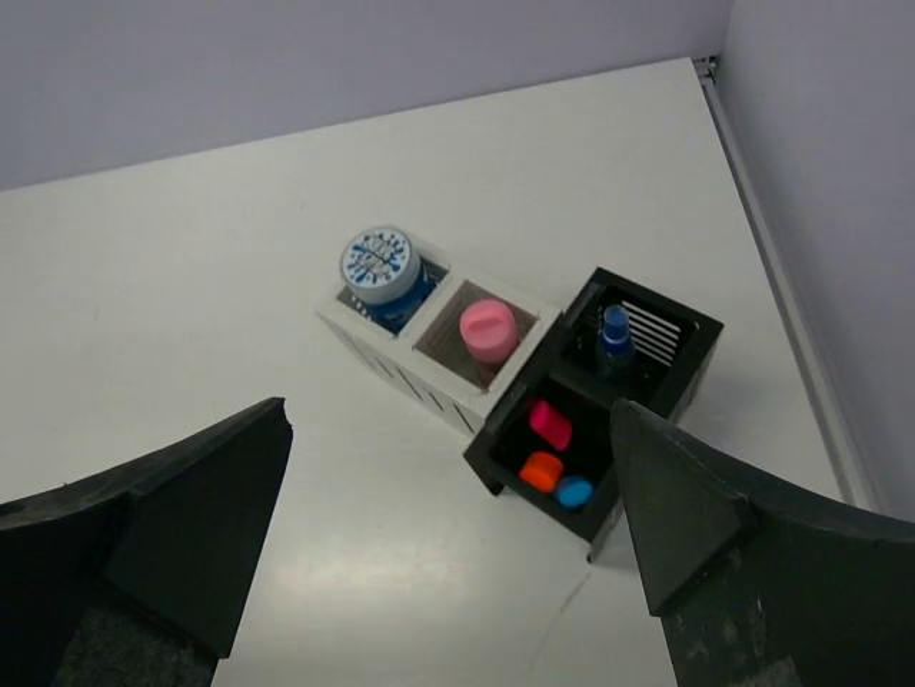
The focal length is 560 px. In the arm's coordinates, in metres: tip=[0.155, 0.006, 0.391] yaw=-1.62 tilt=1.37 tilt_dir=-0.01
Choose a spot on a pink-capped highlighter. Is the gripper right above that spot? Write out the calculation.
Pink-capped highlighter: at (488, 321)
Going straight down, the gripper lands at: (560, 569)
Offset right in the image: about -0.030 m
Offset up in the image: about 0.156 m
Image right, in the arm's axes = (cos(yaw), sin(yaw)) = (cos(-1.62), sin(-1.62)) = (-0.049, -0.999)
Image up, in the arm's axes = (-sin(yaw), cos(yaw)) = (0.999, -0.049)
Move = offset right * image right + offset up * image up = -0.030 * (-0.049, -0.999) + 0.156 * (0.999, -0.049) = (0.157, 0.022) m
New position = tip + move = (0.155, 0.006) + (0.157, 0.022) = (0.312, 0.028) m
Length of the move = sqrt(0.157^2 + 0.022^2) = 0.159 m
Lined up (within 0.02 m)? 0.159 >= 0.02, so no
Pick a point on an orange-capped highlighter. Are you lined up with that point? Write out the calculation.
Orange-capped highlighter: at (541, 471)
Going straight down, the gripper lands at: (560, 569)
Offset right in the image: about -0.001 m
Offset up in the image: about 0.054 m
Image right, in the arm's axes = (cos(yaw), sin(yaw)) = (cos(-1.62), sin(-1.62)) = (-0.049, -0.999)
Image up, in the arm's axes = (-sin(yaw), cos(yaw)) = (0.999, -0.049)
Move = offset right * image right + offset up * image up = -0.001 * (-0.049, -0.999) + 0.054 * (0.999, -0.049) = (0.054, -0.002) m
New position = tip + move = (0.155, 0.006) + (0.054, -0.002) = (0.209, 0.004) m
Length of the move = sqrt(0.054^2 + (-0.002)^2) = 0.054 m
Lined up (within 0.02 m)? 0.054 >= 0.02, so no
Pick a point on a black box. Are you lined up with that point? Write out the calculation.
Black box: at (675, 337)
Going straight down, the gripper lands at: (560, 569)
Offset right in the image: about 0.110 m
Offset up in the image: about 0.159 m
Image right, in the arm's axes = (cos(yaw), sin(yaw)) = (cos(-1.62), sin(-1.62)) = (-0.049, -0.999)
Image up, in the arm's axes = (-sin(yaw), cos(yaw)) = (0.999, -0.049)
Move = offset right * image right + offset up * image up = 0.110 * (-0.049, -0.999) + 0.159 * (0.999, -0.049) = (0.153, -0.118) m
New position = tip + move = (0.155, 0.006) + (0.153, -0.118) = (0.308, -0.112) m
Length of the move = sqrt(0.153^2 + (-0.118)^2) = 0.193 m
Lined up (within 0.02 m)? 0.193 >= 0.02, so no
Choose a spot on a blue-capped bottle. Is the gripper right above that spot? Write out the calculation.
Blue-capped bottle: at (615, 339)
Going straight down, the gripper lands at: (560, 569)
Offset right in the image: about 0.061 m
Offset up in the image: about 0.141 m
Image right, in the arm's axes = (cos(yaw), sin(yaw)) = (cos(-1.62), sin(-1.62)) = (-0.049, -0.999)
Image up, in the arm's axes = (-sin(yaw), cos(yaw)) = (0.999, -0.049)
Move = offset right * image right + offset up * image up = 0.061 * (-0.049, -0.999) + 0.141 * (0.999, -0.049) = (0.138, -0.068) m
New position = tip + move = (0.155, 0.006) + (0.138, -0.068) = (0.293, -0.062) m
Length of the move = sqrt(0.138^2 + (-0.068)^2) = 0.154 m
Lined up (within 0.02 m)? 0.154 >= 0.02, so no
